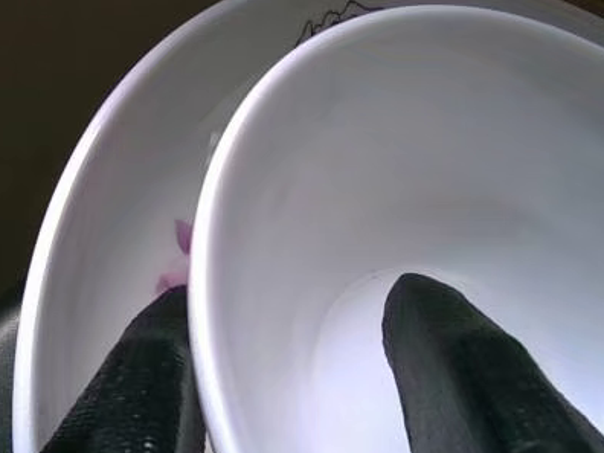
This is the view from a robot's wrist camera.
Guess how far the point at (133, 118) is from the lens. 12.2 cm.
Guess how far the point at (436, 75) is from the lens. 13.5 cm.
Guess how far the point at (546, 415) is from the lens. 6.5 cm.
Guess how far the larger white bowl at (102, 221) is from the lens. 11.7 cm.
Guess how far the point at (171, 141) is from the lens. 13.3 cm.
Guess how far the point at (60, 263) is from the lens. 10.3 cm.
